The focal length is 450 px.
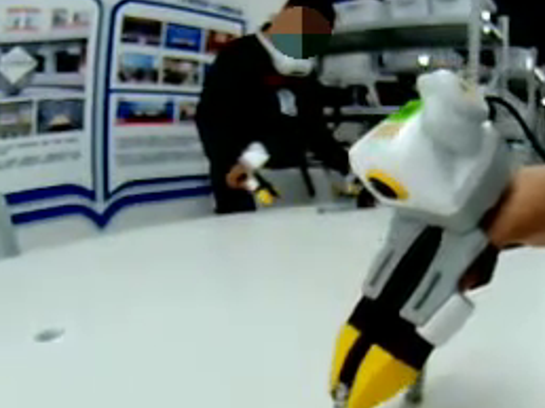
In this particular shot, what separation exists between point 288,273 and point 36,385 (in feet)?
1.46

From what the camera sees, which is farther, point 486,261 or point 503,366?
point 503,366

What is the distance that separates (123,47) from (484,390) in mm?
2432

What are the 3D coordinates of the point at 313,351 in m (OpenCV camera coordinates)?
(0.040, 0.147, 0.426)

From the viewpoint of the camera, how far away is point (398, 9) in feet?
7.98

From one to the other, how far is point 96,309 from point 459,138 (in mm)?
512

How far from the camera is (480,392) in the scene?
1.087 feet

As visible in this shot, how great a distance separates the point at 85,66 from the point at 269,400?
7.391 feet

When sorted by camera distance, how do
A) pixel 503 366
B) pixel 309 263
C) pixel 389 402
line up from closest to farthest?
pixel 389 402 < pixel 503 366 < pixel 309 263

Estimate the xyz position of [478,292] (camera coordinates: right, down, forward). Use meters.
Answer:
(0.311, 0.126, 0.616)

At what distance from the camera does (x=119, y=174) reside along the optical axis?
2.37 metres

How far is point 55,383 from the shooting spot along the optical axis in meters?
0.36

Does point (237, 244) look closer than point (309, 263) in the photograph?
No

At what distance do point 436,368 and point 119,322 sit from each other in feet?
1.21

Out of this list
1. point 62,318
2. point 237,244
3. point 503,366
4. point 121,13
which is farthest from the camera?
point 121,13

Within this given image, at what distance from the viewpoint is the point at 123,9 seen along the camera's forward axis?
2.24m

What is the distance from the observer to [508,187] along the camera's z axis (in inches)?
9.45

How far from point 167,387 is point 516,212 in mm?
307

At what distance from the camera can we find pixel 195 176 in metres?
2.73

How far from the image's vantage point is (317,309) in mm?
549

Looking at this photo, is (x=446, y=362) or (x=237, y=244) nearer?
(x=446, y=362)

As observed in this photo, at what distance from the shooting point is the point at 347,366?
26.4cm

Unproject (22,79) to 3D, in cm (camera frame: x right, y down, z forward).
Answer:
(-122.4, -68.0, 190.3)
